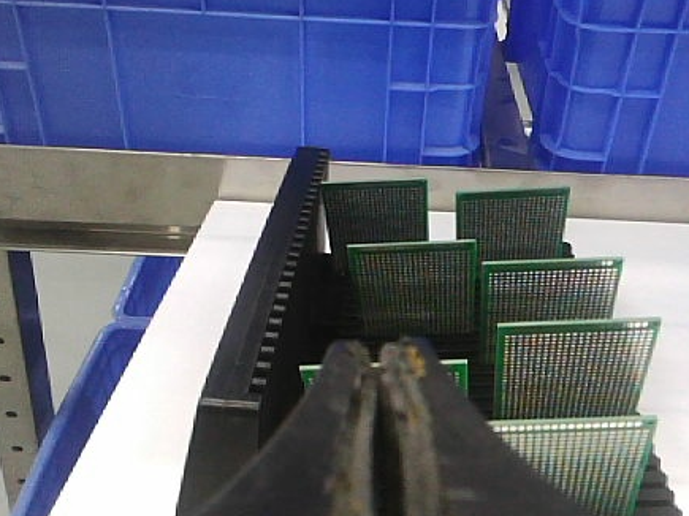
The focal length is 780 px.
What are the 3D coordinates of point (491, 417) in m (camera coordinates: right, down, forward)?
(0.064, 0.069, 0.344)

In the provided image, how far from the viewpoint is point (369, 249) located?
35.9cm

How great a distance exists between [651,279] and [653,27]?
17.1 centimetres

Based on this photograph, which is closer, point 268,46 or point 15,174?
point 268,46

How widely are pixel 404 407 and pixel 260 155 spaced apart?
0.52 metres

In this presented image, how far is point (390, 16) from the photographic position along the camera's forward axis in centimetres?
52.3

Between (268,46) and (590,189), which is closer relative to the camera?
(268,46)

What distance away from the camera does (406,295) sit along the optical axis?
385 millimetres

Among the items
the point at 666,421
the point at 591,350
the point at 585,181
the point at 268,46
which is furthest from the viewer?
the point at 585,181

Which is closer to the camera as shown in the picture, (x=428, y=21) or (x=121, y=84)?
(x=428, y=21)

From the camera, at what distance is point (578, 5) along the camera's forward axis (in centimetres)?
51.7

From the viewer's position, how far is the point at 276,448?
8.4cm

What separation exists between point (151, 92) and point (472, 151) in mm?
243

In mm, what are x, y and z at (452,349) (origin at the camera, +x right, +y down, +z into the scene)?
(54, 46, 393)

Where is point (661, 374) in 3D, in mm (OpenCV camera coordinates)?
(176, 64, 433)

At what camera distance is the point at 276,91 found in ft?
1.86

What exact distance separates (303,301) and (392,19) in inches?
10.05

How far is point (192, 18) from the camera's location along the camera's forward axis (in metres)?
0.54

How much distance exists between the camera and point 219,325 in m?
0.46

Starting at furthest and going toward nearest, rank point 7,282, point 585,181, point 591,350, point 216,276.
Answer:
point 7,282
point 585,181
point 216,276
point 591,350

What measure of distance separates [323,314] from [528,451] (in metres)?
0.16

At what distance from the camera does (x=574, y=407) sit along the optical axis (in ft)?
1.09

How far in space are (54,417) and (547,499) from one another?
0.93 m
